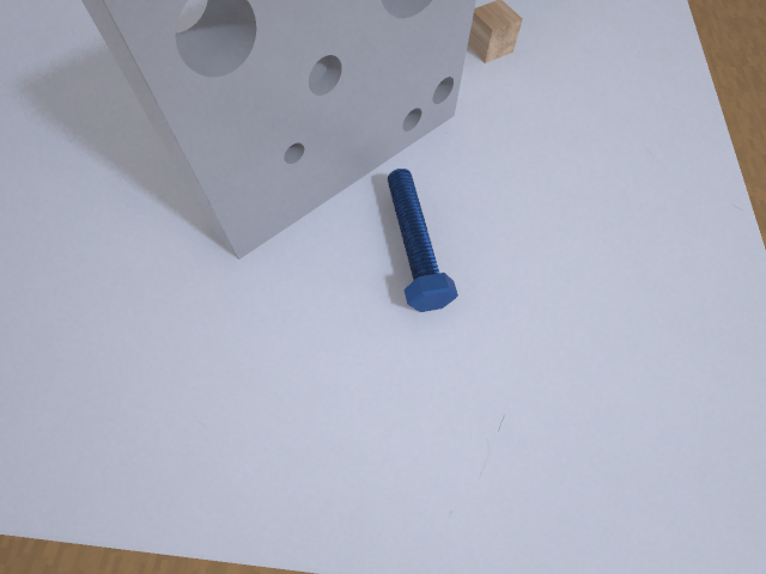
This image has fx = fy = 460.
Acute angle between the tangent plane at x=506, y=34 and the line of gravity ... 0°
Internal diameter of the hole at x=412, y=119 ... 0.7 in
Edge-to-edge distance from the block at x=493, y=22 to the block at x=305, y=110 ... 2.3 in
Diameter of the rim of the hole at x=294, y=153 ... 0.5 in
